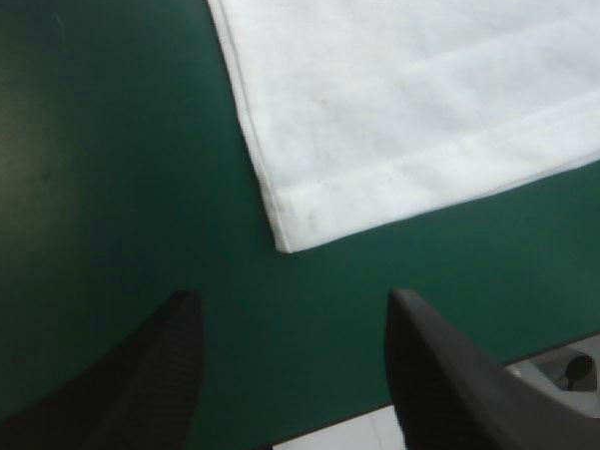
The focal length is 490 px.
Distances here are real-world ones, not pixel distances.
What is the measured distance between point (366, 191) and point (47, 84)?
104mm

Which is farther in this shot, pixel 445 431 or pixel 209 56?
pixel 209 56

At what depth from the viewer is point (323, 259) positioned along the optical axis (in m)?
0.18

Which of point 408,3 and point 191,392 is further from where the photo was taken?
point 408,3

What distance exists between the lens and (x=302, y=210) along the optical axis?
166 millimetres

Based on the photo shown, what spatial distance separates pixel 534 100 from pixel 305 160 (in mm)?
83

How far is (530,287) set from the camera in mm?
199

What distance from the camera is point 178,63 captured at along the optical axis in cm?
14.4

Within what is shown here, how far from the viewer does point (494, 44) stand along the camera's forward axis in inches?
6.36

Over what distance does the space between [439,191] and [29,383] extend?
6.13 inches

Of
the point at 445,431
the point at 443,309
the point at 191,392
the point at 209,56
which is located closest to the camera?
the point at 445,431

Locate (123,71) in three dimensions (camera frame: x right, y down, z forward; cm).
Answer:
(-5.2, -4.5, 14.2)

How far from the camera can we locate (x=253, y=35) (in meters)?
0.14

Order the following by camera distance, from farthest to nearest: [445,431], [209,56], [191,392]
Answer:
[209,56], [191,392], [445,431]

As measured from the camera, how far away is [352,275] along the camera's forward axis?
181mm

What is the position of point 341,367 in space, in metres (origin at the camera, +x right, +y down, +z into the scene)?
(0.016, 0.055, 0.195)

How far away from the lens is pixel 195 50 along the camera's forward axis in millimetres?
144

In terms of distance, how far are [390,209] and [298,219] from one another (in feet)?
0.11

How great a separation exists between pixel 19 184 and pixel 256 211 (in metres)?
0.07

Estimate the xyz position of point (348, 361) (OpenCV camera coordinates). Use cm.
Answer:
(1.9, 5.2, 19.4)

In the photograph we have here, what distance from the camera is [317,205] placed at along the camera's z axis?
0.17 metres

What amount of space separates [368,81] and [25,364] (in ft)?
0.48
